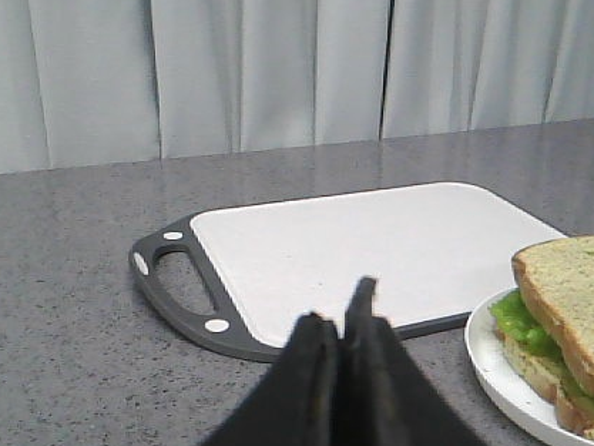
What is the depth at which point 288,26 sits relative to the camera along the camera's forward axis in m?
0.80

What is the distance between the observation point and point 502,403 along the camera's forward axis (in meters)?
0.38

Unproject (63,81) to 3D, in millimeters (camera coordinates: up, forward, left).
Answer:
(143, 728, 235)

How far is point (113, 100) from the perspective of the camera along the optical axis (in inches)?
29.59

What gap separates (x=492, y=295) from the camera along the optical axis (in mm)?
463

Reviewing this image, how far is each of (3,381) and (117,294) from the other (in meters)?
0.11

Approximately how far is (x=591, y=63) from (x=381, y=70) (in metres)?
0.34

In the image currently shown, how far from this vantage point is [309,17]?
0.81 m

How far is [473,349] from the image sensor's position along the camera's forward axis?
42.6 cm

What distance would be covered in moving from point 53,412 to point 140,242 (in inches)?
7.20

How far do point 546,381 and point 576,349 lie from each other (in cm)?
4.9

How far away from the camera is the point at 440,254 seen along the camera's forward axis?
1.845 ft

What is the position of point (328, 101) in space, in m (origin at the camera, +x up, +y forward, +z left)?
(0.148, 0.847, -0.038)

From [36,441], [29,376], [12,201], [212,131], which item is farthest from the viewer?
[212,131]

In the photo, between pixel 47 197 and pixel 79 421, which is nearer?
pixel 79 421

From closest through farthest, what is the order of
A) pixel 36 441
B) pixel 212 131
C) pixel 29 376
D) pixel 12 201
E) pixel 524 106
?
pixel 36 441
pixel 29 376
pixel 12 201
pixel 212 131
pixel 524 106

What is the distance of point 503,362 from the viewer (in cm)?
42.8

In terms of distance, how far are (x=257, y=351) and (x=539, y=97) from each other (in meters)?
0.69

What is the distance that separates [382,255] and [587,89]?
23.48 inches

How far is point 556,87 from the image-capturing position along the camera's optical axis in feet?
3.16

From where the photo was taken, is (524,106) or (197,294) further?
(524,106)

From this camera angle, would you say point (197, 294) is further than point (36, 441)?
Yes

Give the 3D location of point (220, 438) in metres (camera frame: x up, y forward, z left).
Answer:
(-0.023, 0.076, 0.008)
